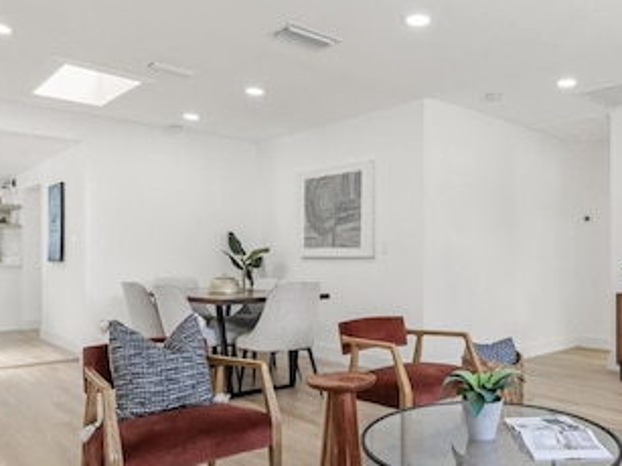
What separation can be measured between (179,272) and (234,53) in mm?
3328

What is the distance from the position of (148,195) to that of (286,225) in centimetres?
152

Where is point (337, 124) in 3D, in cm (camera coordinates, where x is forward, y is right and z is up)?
(634, 33, 116)

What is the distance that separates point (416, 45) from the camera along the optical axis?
393cm

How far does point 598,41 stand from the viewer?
3605 mm

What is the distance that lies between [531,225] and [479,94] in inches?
74.5

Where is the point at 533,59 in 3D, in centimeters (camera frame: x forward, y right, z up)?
(403, 163, 126)

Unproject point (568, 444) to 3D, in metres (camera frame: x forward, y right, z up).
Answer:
(1.81, 0.88, -0.73)

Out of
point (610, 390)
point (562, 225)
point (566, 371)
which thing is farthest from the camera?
point (562, 225)

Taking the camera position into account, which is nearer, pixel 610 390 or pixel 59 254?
pixel 610 390

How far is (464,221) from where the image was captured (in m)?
5.45

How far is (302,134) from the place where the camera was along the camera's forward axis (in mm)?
6875

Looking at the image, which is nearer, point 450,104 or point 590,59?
point 590,59

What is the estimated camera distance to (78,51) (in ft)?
14.8

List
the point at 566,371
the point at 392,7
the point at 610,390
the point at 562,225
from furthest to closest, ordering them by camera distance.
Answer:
the point at 562,225 → the point at 566,371 → the point at 610,390 → the point at 392,7

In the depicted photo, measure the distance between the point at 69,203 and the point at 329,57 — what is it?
13.1ft

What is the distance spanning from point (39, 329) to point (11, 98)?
436 cm

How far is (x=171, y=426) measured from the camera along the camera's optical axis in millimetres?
2354

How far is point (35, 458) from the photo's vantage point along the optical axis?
11.2ft

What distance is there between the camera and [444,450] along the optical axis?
1.93 meters

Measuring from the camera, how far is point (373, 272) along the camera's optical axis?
575 cm

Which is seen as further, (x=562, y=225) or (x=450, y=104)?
(x=562, y=225)

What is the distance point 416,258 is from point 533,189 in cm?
194
